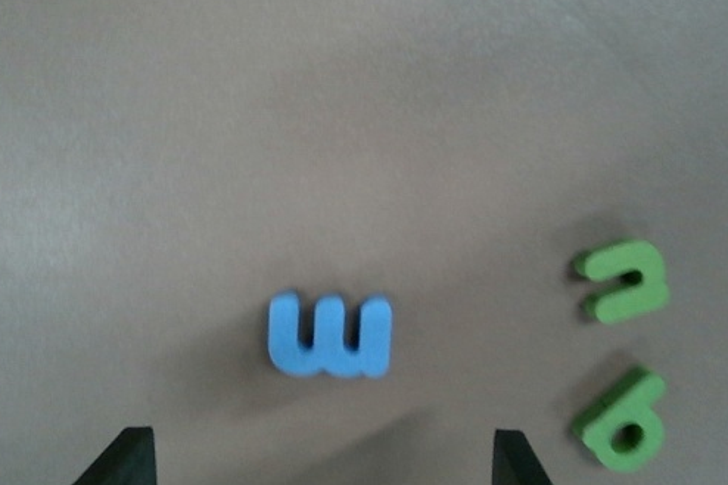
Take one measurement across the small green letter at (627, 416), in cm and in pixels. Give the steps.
Actual size ≈ 2.6 cm
Endpoints: (606, 392), (658, 451)
Size in pixels = √((658 − 606)² + (451 − 392)²) = 79 px
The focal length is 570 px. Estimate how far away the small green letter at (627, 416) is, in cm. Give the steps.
Depth = focal length × actual size ÷ size in pixels = 570 × 2.6 ÷ 79 = 18.8 cm
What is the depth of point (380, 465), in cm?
18.8
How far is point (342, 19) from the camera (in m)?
0.16
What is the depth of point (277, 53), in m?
0.16
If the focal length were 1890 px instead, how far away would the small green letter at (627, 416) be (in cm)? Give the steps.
Depth = focal length × actual size ÷ size in pixels = 1890 × 2.6 ÷ 79 = 62.2 cm
